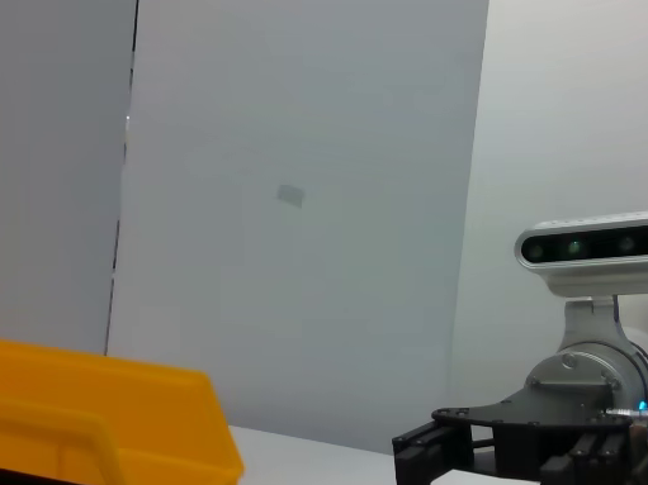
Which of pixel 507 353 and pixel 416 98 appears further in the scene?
pixel 507 353

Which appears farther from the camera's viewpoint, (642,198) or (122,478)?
(642,198)

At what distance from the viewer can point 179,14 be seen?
89.6 centimetres

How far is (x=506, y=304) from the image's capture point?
2303 mm

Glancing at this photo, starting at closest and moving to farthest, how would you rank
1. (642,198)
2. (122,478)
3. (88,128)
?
(122,478) → (88,128) → (642,198)

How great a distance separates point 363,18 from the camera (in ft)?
2.896

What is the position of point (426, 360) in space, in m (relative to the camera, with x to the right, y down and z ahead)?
(0.117, 0.135, 0.888)

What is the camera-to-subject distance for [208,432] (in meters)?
0.514

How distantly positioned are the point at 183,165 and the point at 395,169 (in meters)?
0.246

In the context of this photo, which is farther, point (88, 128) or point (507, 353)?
point (507, 353)

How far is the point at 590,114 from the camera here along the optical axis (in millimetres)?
2250

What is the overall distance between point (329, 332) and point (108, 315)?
262 mm

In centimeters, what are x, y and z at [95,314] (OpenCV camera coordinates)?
(-26.0, 8.3, 87.4)

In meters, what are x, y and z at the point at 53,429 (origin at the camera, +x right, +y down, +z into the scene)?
(-0.141, 0.098, 0.400)

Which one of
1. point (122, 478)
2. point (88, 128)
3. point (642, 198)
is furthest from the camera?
point (642, 198)

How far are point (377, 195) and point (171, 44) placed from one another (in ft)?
0.973

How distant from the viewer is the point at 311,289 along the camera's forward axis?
0.894m

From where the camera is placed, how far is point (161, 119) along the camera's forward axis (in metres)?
0.901

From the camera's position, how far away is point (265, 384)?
2.954ft

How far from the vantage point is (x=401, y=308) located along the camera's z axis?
2.915 feet

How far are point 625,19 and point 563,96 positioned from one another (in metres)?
0.269

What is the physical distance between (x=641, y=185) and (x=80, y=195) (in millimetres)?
1843

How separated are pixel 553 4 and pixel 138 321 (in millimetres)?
1776
